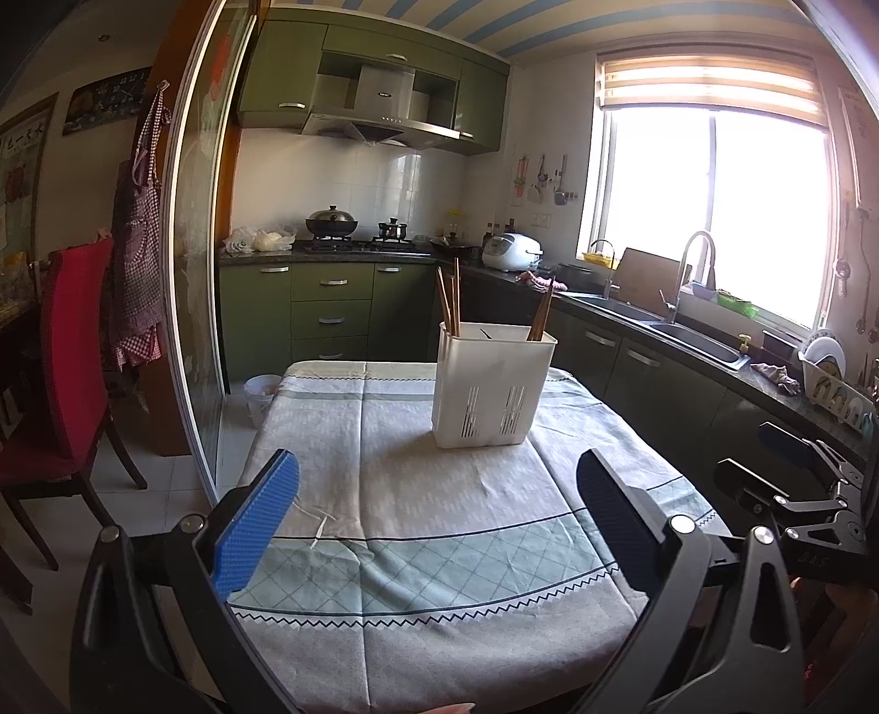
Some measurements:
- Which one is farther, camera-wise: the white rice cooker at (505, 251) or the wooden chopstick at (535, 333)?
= white rice cooker
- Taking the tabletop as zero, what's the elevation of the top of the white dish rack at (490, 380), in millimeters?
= 155
